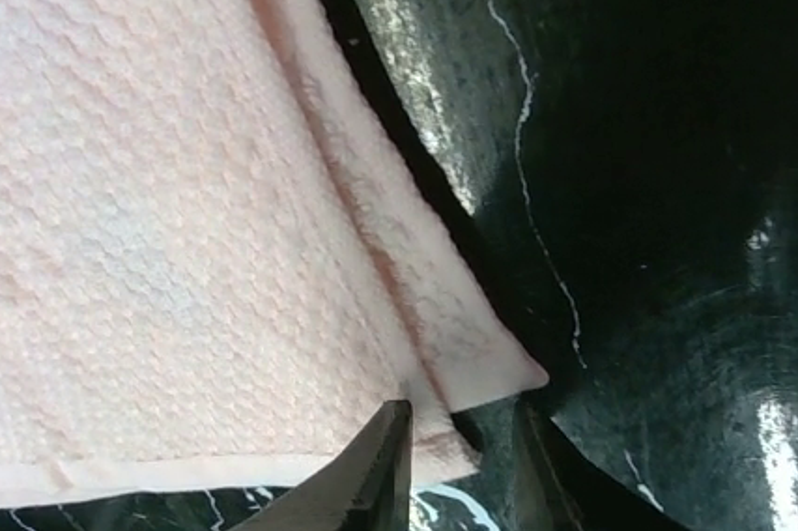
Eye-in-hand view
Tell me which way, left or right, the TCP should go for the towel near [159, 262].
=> left
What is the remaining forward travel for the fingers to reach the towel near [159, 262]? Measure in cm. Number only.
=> 2.8
